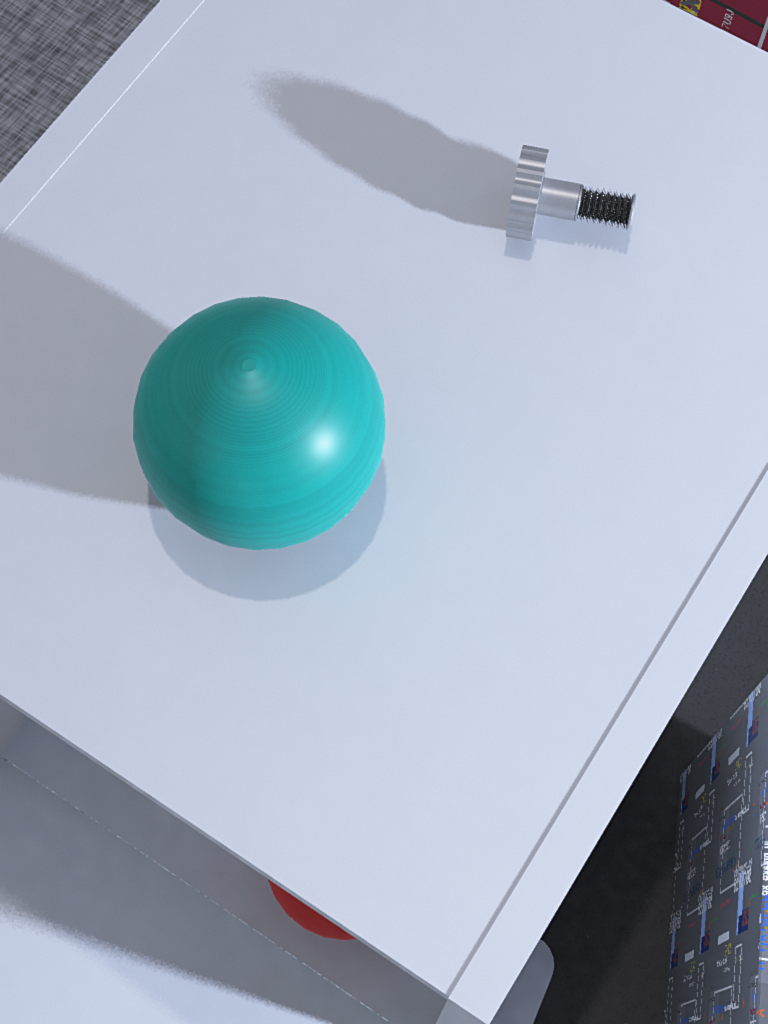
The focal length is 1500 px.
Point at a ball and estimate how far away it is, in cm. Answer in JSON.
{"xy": [259, 423], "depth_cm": 38.6}
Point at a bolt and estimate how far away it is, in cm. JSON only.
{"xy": [558, 198], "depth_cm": 46.7}
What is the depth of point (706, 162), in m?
0.495
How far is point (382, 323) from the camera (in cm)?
47.3
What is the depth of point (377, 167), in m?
0.494
